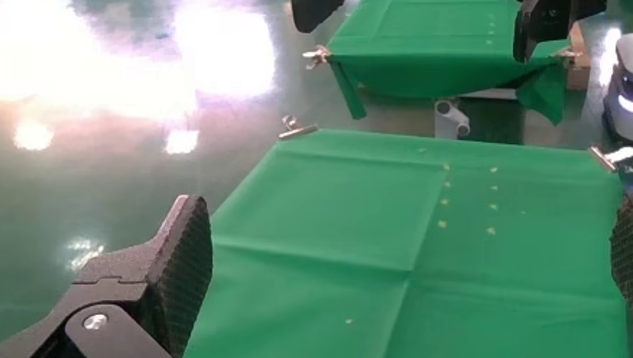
1. Is the distance from the camera to the spot at (88, 81) smaller than the distance from the camera to the spot at (64, 130)?
No
2. Is the spot at (44, 186) at a shallower depth than the spot at (291, 311)?
No
3. Report the depth value at the spot at (583, 227). Tell me briefly.
Around 0.91 meters.
4. Tell me how far it is between the spot at (64, 130) and the spot at (583, 227). Tell me briefly.
I'd say 2.31 meters.
5. how far apart the spot at (0, 188) and the spot at (291, 311)
Tell me briefly.
approx 1.90 meters
6. Note to self: check how much farther the spot at (0, 188) is from the camera than the spot at (411, 182). Tell me briefly.
By about 1.32 meters.
